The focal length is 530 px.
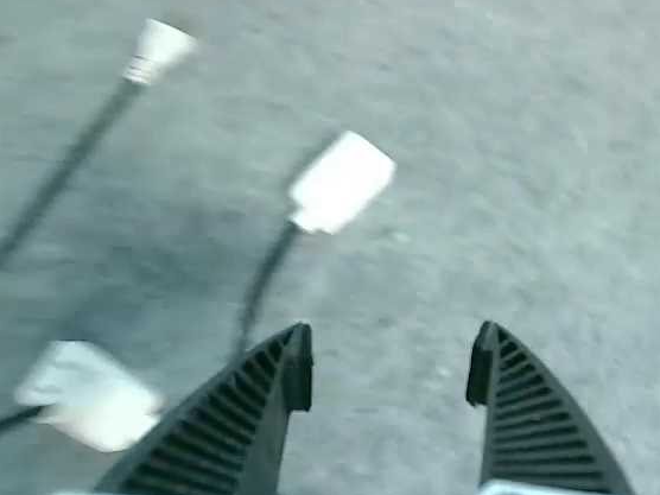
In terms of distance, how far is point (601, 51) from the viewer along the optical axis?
31.8cm

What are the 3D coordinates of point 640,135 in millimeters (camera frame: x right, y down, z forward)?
(177, -63, 297)

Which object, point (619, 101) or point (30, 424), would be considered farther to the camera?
point (619, 101)

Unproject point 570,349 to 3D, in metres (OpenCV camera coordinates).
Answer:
(0.116, 0.049, 0.254)

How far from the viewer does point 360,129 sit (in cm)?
30.0

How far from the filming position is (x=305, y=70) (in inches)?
12.35

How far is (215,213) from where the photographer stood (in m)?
0.281

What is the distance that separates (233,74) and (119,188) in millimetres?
92

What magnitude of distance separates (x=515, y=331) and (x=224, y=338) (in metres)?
0.140

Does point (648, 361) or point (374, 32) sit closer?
point (648, 361)

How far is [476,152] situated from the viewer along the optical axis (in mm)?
294

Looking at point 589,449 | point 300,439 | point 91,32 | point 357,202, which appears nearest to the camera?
point 589,449

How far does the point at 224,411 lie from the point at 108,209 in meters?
0.213

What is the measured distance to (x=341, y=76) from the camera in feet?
1.025

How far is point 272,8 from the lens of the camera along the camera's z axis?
328mm

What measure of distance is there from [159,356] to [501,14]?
0.281 m

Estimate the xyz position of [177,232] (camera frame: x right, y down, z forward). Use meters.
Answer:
(-0.078, -0.008, 0.278)

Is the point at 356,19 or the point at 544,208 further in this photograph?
the point at 356,19

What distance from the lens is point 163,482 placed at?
0.274 feet

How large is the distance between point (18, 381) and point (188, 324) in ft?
0.261

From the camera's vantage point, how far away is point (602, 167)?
290 millimetres

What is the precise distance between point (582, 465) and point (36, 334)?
25.4cm

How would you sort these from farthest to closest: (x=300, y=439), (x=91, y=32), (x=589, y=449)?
1. (x=91, y=32)
2. (x=300, y=439)
3. (x=589, y=449)
